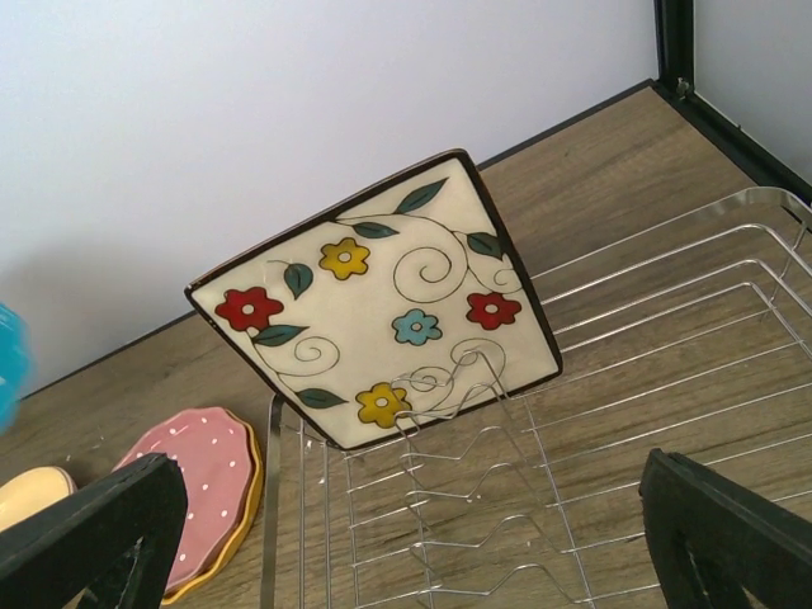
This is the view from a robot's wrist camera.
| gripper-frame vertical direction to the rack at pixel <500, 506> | Down. |
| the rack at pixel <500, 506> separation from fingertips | 329 mm. |
